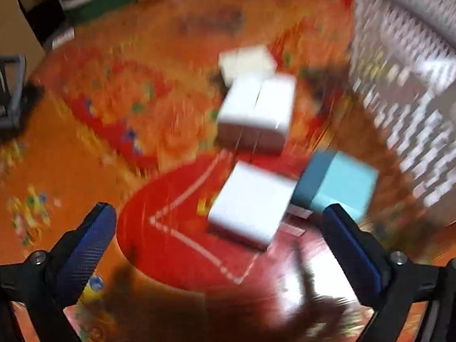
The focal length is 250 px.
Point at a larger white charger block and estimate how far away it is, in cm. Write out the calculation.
Location: (249, 209)
Opposite edges: (220, 190), (282, 217)
Span in pixels = sqrt((282 - 220)**2 + (217 - 190)**2) = 68 px
Real span ~ 4.5 cm
Distance from the camera = focal length * real span / span in pixels = 250 * 4.5 / 68 = 16.5 cm
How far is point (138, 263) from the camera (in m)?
0.169
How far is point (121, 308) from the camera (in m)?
0.145
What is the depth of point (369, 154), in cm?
19.9
